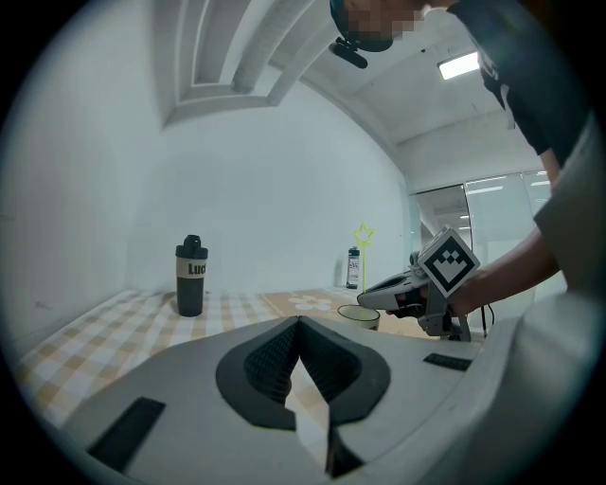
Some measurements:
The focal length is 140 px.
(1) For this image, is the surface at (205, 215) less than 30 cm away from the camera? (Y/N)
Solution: N
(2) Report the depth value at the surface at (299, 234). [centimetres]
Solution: about 76.1 cm
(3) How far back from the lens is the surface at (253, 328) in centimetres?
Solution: about 8.0 cm
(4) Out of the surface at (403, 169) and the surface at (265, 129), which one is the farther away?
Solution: the surface at (403, 169)
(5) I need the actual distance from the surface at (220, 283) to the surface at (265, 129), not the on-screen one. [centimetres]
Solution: about 83.0 cm
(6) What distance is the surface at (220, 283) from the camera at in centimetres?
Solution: about 52.8 cm
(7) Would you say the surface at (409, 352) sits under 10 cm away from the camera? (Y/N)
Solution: Y
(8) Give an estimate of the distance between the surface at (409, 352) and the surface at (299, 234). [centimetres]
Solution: about 72.6 cm
